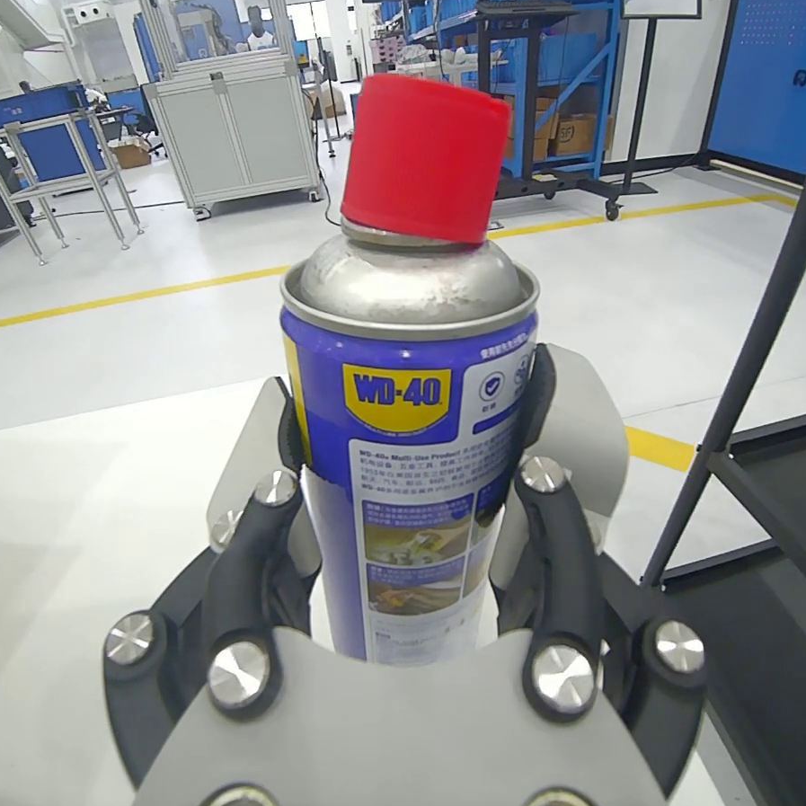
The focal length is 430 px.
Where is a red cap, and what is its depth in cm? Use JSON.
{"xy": [429, 146], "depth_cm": 7.7}
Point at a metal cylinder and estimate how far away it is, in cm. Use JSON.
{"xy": [409, 340], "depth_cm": 8.0}
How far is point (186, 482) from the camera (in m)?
0.279
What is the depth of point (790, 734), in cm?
50.6
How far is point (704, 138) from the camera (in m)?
3.148
